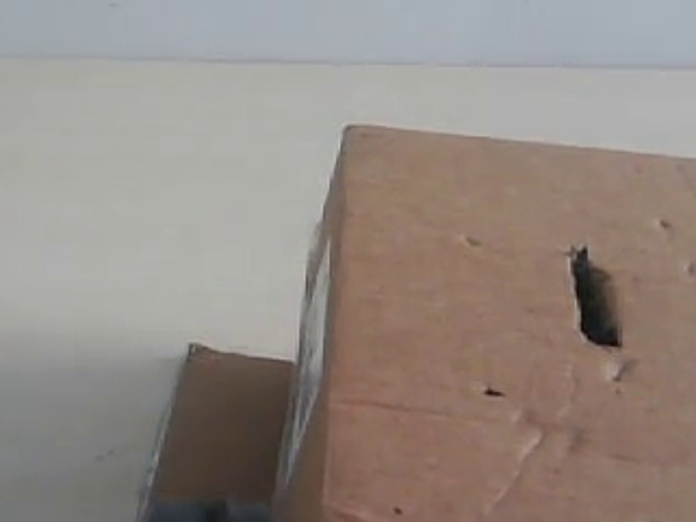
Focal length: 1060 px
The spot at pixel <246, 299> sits 45 centimetres from the camera.
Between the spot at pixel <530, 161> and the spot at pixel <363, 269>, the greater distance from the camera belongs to the spot at pixel <530, 161>.
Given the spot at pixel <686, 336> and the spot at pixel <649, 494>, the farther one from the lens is the spot at pixel <686, 336>.
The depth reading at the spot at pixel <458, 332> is 27 centimetres.
